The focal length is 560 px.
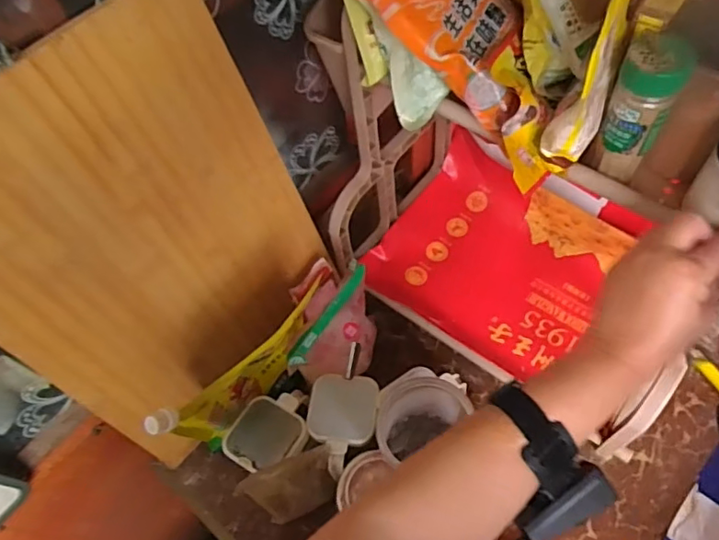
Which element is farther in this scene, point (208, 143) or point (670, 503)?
point (670, 503)

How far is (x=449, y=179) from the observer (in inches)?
32.00

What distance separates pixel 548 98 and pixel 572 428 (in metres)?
0.256

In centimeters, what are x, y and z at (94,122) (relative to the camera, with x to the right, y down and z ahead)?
(-21.3, -11.7, 45.9)

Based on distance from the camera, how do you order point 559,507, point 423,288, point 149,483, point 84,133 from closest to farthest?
point 559,507
point 84,133
point 423,288
point 149,483

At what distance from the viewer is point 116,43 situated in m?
0.451

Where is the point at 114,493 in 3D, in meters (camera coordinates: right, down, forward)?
(-0.357, 0.329, 0.813)

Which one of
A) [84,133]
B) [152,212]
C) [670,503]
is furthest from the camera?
[670,503]

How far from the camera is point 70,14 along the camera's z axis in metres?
0.437

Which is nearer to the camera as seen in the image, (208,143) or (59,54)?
(59,54)

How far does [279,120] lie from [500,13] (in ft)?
1.059

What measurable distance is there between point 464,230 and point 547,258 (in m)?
0.121

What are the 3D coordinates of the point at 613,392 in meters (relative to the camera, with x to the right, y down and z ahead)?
(0.171, 0.083, 0.364)

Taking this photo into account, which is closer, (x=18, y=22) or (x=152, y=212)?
(x=18, y=22)

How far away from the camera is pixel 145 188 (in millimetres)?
516

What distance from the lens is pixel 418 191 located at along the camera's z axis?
0.819 meters

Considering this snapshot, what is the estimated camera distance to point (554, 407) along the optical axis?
1.206 ft

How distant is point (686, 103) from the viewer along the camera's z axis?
15.75 inches

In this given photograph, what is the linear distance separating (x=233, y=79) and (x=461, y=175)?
386 mm

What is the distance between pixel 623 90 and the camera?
1.283ft

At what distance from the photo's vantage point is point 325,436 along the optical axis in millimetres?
584

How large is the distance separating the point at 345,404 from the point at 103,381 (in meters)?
0.249

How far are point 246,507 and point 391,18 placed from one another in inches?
21.13
